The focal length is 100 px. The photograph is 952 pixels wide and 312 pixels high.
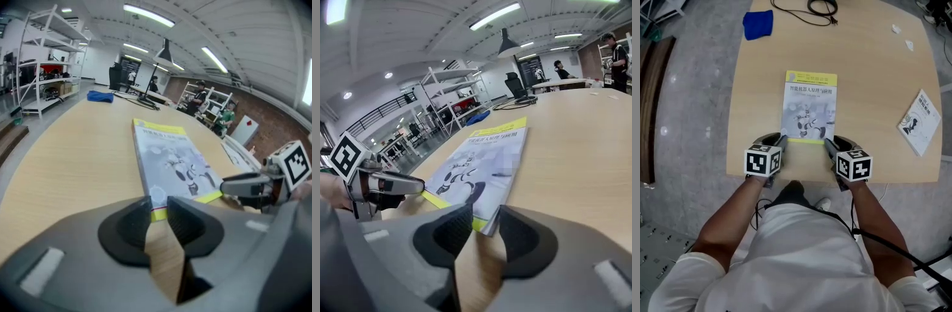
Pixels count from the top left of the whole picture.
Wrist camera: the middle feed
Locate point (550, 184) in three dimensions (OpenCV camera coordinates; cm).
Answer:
(9.2, 3.6, 10.0)

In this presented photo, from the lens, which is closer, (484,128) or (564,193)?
(564,193)

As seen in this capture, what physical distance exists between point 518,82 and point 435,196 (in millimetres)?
2516

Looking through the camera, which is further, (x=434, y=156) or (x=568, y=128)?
(x=434, y=156)

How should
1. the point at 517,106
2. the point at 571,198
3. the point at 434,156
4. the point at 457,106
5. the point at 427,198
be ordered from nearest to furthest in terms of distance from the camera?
the point at 571,198 < the point at 427,198 < the point at 434,156 < the point at 517,106 < the point at 457,106

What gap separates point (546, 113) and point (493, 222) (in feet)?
1.156

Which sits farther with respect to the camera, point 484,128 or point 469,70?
point 469,70

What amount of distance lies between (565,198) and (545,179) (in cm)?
3.5

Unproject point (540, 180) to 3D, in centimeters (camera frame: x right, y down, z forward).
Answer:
(8.6, 3.2, 11.3)

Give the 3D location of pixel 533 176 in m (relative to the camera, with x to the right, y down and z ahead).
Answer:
(0.080, 0.028, 0.123)

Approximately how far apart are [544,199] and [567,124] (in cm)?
20.5

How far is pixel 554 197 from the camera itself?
8.6 centimetres

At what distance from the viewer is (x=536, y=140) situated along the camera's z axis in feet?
0.596

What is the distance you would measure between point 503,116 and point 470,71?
11.617ft

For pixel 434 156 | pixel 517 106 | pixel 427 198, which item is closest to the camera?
pixel 427 198

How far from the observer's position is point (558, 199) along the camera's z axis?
81mm

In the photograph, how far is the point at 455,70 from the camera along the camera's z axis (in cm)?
208.2

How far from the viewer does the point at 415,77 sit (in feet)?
20.865

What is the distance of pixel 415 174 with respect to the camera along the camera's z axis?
0.335 metres

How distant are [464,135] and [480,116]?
0.171 meters

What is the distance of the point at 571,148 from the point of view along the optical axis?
0.398 ft

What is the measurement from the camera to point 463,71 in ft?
7.942

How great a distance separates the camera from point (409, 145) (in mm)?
2457
